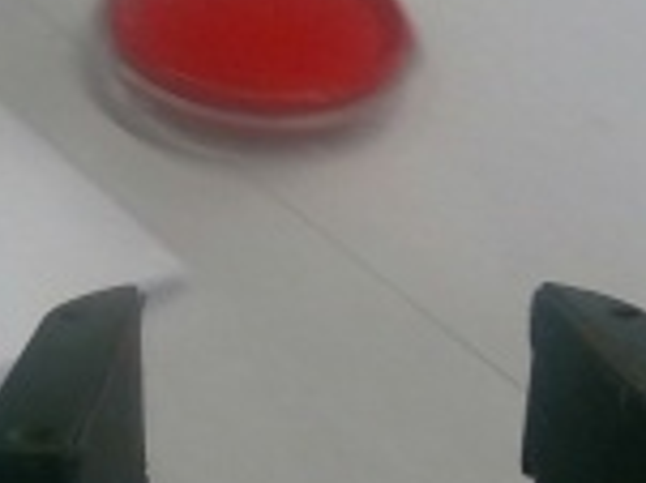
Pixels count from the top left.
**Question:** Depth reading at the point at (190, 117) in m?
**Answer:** 0.211 metres

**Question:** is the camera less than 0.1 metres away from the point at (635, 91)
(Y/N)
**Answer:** N

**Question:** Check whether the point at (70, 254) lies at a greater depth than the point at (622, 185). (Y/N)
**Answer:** N

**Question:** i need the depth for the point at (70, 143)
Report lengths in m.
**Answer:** 0.211 metres

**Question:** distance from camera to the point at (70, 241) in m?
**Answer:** 0.181 metres

